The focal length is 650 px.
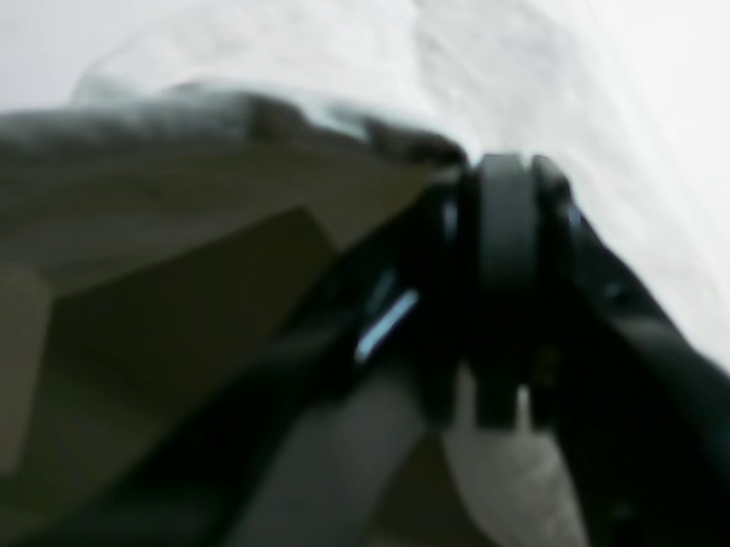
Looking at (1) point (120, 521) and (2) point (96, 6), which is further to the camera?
(2) point (96, 6)

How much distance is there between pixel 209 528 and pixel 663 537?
42mm

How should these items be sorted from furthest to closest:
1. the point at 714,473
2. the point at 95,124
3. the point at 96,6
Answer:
the point at 96,6 > the point at 95,124 > the point at 714,473

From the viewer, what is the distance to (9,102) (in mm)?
215

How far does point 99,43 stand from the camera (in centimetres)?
23.2

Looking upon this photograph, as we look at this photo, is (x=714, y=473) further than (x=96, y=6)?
No

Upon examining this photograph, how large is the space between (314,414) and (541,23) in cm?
31.8

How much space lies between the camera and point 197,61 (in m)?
0.24

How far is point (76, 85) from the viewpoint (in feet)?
0.73

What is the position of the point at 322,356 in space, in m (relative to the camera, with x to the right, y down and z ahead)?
(-0.004, 0.009, 0.075)

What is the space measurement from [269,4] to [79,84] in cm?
8.0

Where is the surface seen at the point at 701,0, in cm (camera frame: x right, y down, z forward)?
(24.6, -20.1, 43.5)

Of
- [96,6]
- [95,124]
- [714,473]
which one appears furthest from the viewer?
[96,6]

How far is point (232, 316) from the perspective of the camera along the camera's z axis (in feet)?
0.69

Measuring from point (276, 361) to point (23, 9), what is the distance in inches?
8.00

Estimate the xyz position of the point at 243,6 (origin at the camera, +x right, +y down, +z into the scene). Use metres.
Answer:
(-0.046, -0.104, 0.260)

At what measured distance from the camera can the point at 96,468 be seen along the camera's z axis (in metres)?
0.19

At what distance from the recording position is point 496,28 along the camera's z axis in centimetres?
30.8

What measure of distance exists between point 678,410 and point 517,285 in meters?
0.04

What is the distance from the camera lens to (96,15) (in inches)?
9.28

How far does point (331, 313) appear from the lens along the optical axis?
3.23 inches

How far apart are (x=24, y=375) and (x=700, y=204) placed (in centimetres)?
31.9
